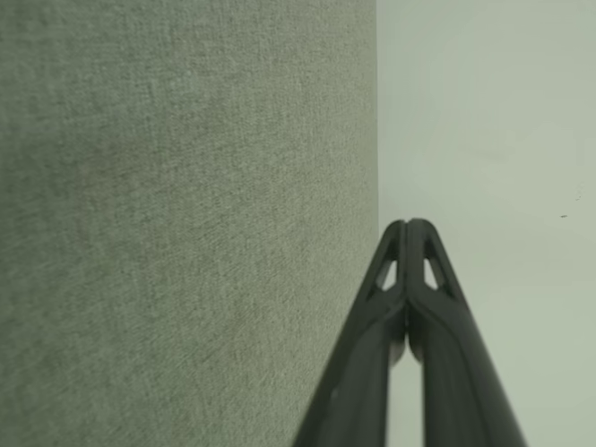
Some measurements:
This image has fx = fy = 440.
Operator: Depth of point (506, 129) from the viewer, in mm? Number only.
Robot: 353
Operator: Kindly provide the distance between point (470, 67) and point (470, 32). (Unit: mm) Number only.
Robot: 30
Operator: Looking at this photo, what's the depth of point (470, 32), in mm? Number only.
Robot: 349
